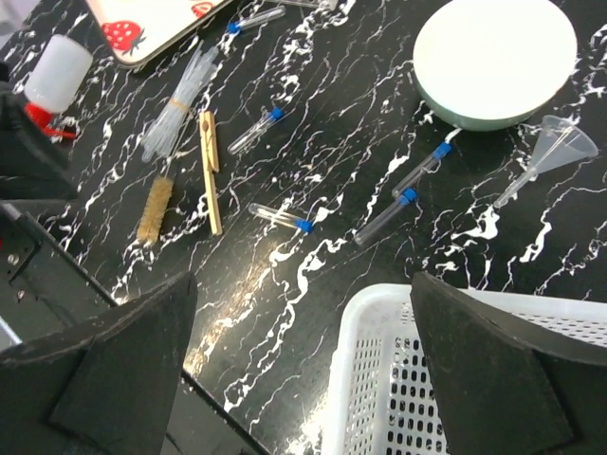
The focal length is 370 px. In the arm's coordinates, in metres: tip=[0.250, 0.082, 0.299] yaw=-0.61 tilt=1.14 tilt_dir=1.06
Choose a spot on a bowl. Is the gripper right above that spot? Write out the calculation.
Bowl: pixel (494, 57)
Where the gripper would land: (349, 307)
Gap right in the image ≈ 0.167 m
Gap up in the image ≈ 0.273 m
Image right, in the arm's axes = (cos(yaw), sin(yaw)) = (cos(-0.61), sin(-0.61)) = (0.820, -0.573)
Image up, in the arm's axes = (-sin(yaw), cos(yaw)) = (0.573, 0.820)
Move = gap right × image right + gap up × image up = 0.167 × (0.820, -0.573) + 0.273 × (0.573, 0.820) = (0.293, 0.128) m
New position = tip + move = (0.250, 0.082) + (0.293, 0.128) = (0.543, 0.210) m
Length of the move = √(0.293² + 0.128²) = 0.320 m
Lined up (within 0.02 m)? 0.320 ≥ 0.02, so no
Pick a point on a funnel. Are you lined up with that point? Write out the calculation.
Funnel: pixel (561, 144)
Where the gripper would land: (349, 307)
Gap right in the image ≈ 0.220 m
Gap up in the image ≈ 0.164 m
Image right, in the arm's axes = (cos(yaw), sin(yaw)) = (cos(-0.61), sin(-0.61)) = (0.820, -0.573)
Image up, in the arm's axes = (-sin(yaw), cos(yaw)) = (0.573, 0.820)
Move = gap right × image right + gap up × image up = 0.220 × (0.820, -0.573) + 0.164 × (0.573, 0.820) = (0.274, 0.008) m
New position = tip + move = (0.250, 0.082) + (0.274, 0.008) = (0.524, 0.090) m
Length of the move = √(0.274² + 0.008²) = 0.274 m
Lined up (within 0.02 m)? 0.274 ≥ 0.02, so no
